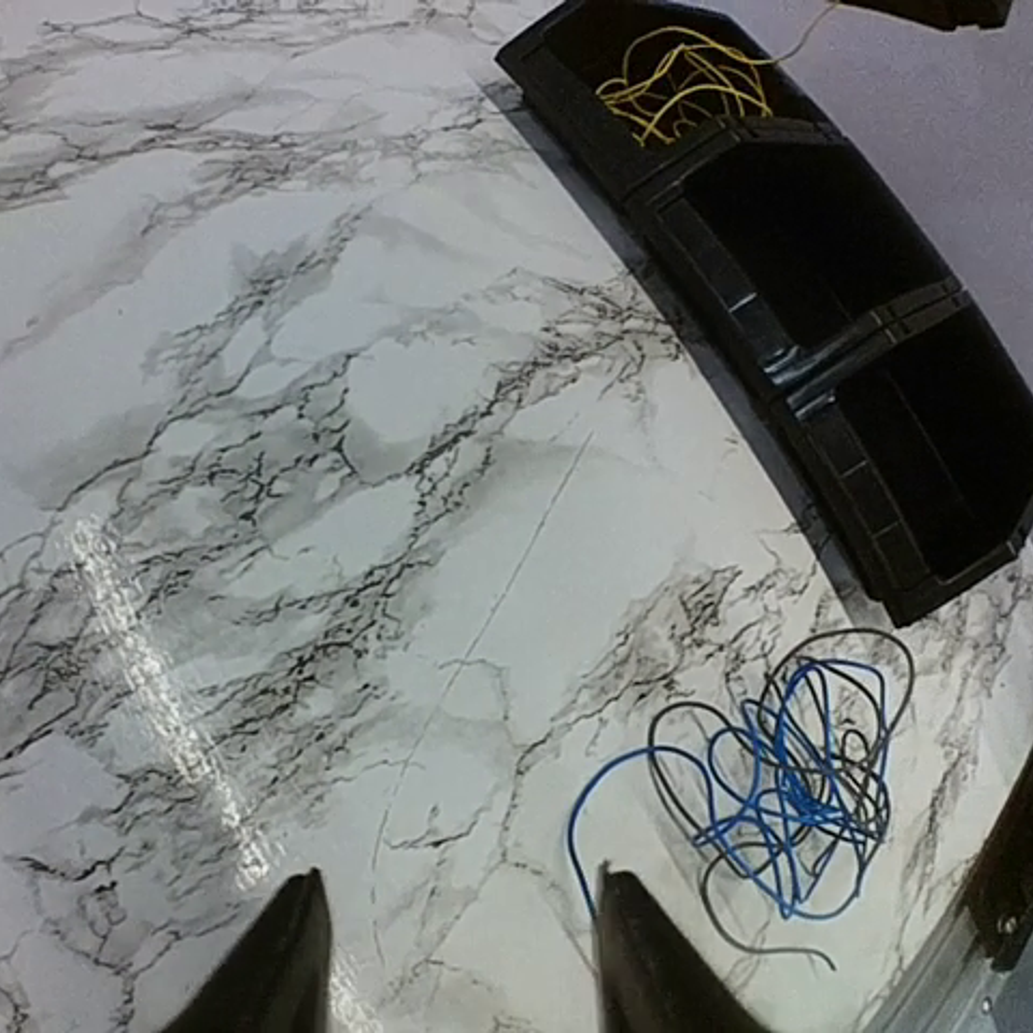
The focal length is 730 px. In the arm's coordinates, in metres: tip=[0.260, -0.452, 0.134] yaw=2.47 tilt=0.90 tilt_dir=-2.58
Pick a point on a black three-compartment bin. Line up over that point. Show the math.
Black three-compartment bin: at (876, 425)
Spot straight below the gripper: (311, 861)
Offset right in the image ~ 0.310 m
Offset up in the image ~ 0.214 m
Image right, in the arm's axes = (cos(yaw), sin(yaw)) = (cos(2.47), sin(2.47)) = (-0.783, 0.622)
Image up, in the arm's axes = (-sin(yaw), cos(yaw)) = (-0.622, -0.783)
Move = offset right * image right + offset up * image up = 0.310 * (-0.783, 0.622) + 0.214 * (-0.622, -0.783) = (-0.376, 0.025) m
Target = tip + move = (0.260, -0.452) + (-0.376, 0.025) = (-0.116, -0.427) m
Distance to move = sqrt((-0.376)**2 + 0.025**2) = 0.377 m
Lined up before moving (within 0.02 m)? 0.377 >= 0.02, so no
